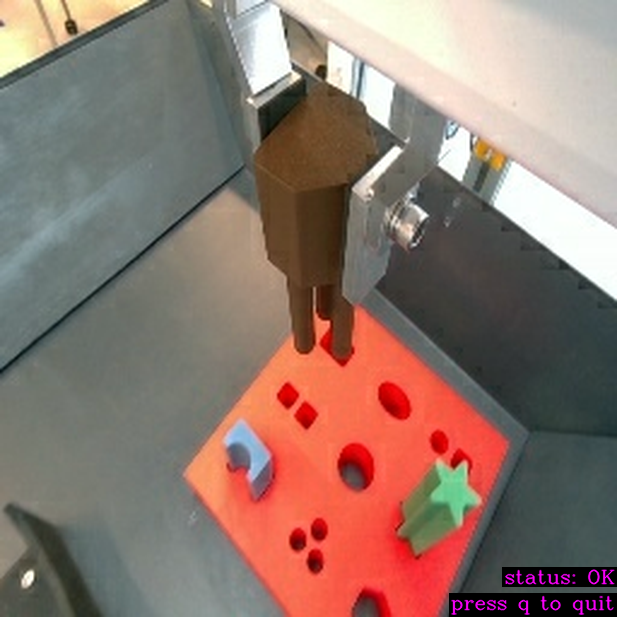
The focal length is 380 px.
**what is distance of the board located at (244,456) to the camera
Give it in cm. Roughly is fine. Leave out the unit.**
34

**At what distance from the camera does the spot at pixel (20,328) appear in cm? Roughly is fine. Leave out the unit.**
45

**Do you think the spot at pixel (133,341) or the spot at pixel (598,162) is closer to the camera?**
spot at pixel (598,162)

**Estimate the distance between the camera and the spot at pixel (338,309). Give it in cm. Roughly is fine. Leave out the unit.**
16

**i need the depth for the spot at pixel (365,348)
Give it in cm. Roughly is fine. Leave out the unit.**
42

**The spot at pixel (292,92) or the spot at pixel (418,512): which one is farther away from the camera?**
spot at pixel (418,512)

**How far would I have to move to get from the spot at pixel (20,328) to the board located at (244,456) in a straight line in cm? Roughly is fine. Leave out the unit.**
32

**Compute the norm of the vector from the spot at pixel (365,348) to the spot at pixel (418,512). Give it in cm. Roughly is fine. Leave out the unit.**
16

